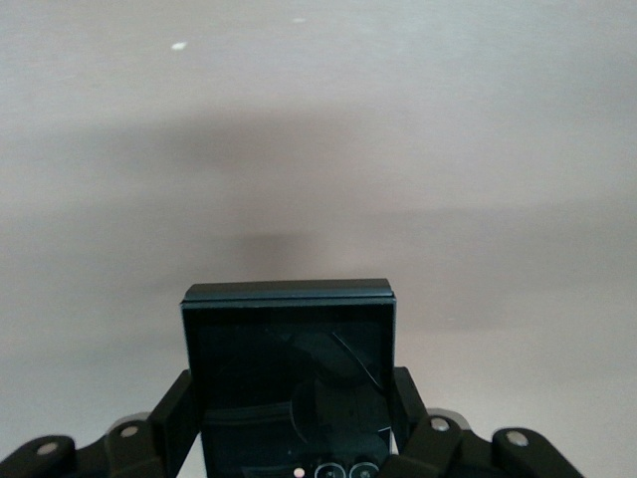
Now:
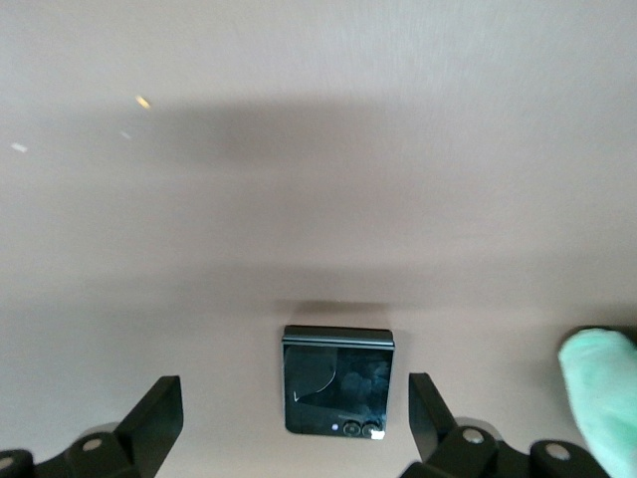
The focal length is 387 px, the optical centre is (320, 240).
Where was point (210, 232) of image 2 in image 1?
[395, 132]
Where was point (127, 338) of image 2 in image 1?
[291, 266]
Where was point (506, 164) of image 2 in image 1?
out of view
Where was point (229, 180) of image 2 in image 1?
[423, 70]
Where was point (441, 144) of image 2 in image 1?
out of view
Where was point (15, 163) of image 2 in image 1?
[186, 69]
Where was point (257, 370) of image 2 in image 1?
[428, 290]
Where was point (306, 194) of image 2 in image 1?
[504, 79]
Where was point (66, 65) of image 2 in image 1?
out of view
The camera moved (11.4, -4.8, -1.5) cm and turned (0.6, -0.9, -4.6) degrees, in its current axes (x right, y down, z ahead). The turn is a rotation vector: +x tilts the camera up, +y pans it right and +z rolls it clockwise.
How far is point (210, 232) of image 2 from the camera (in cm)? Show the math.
In image 1: (395, 132)
Lens distortion: small
With the camera's turn undone = (395, 132) rotated by (-0.6, 0.9, 4.6) degrees = (409, 143)
Shift in x = 409 − 210 = 199 px
Pixels from centre = 409 − 320 = 89 px
Depth = (focal length × move right − pixels from centre × move ahead) / shift = (387 × 11.4 − 89 × (-1.5)) / 199 = (4411.8 − (-133.5)) / 199 = 4545.3 / 199 = 22.8 cm
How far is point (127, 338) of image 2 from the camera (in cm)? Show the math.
In image 1: (291, 266)
Lens distortion: small
With the camera's turn undone = (291, 266) rotated by (-0.6, 0.9, 4.6) degrees = (295, 268)
Shift in x = 295 − 127 = 168 px
Pixels from centre = 295 − 320 = -25 px
Depth = (focal length × move right − pixels from centre × move ahead) / shift = (387 × 11.4 − (-25) × (-1.5)) / 168 = (4411.8 − 37.5) / 168 = 4374.3 / 168 = 26.0 cm
